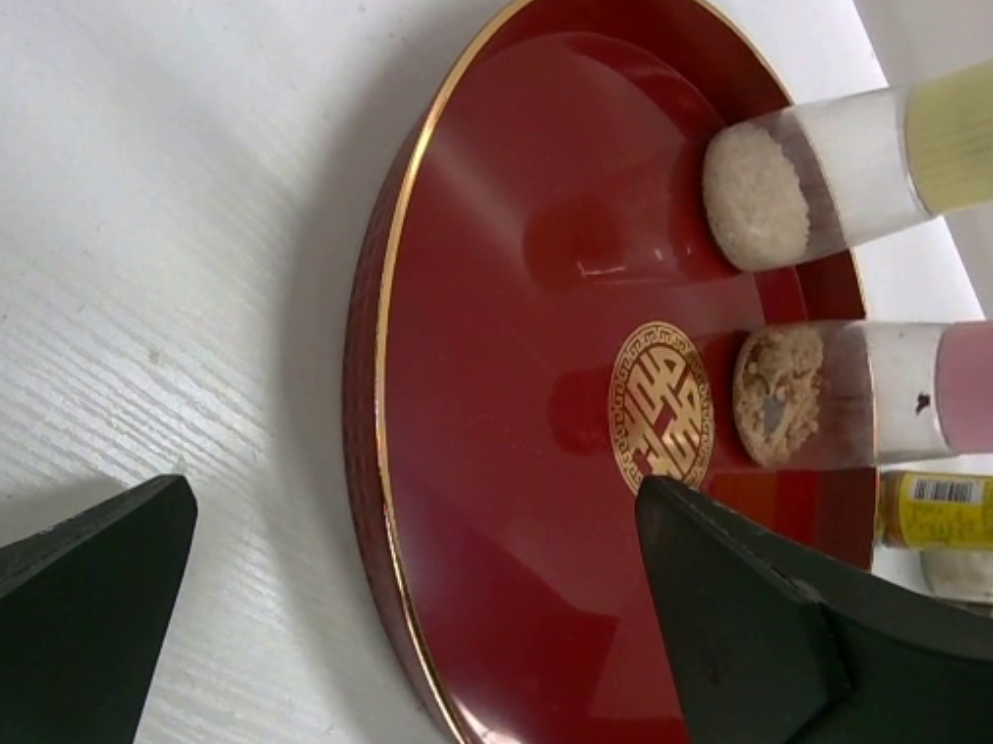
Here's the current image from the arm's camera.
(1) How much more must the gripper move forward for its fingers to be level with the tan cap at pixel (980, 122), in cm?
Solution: 14.4
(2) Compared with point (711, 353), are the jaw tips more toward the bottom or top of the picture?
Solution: bottom
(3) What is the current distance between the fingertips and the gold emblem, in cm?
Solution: 16.5
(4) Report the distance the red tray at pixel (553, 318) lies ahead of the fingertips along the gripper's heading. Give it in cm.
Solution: 9.8
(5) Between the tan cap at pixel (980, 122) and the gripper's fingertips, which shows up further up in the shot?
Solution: the tan cap at pixel (980, 122)
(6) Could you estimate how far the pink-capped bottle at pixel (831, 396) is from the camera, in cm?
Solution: 29.4
